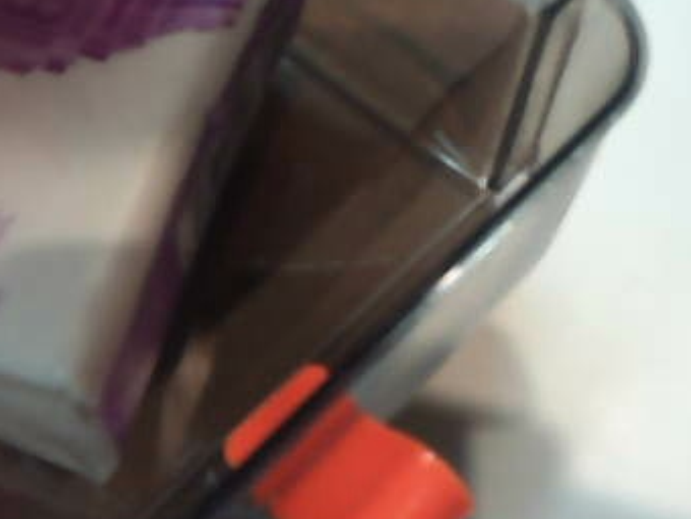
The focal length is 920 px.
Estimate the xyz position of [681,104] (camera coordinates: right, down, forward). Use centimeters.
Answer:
(10.3, -4.7, 27.8)

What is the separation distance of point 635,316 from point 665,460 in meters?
0.038

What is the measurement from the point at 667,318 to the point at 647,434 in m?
0.033

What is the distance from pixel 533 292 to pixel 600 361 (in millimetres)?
25

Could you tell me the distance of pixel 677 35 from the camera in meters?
0.292

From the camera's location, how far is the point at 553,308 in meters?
0.242

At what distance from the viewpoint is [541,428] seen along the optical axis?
0.226m

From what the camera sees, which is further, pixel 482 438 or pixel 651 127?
pixel 651 127

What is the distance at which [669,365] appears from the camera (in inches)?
9.25

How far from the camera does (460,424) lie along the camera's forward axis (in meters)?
0.226

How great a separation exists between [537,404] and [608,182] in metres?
0.072

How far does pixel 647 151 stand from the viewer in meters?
0.269

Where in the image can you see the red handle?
(356,505)

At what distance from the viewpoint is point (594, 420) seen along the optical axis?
0.227m

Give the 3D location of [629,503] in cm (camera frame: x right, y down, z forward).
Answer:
(6.6, 5.7, 21.7)

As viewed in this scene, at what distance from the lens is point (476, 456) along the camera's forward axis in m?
0.222
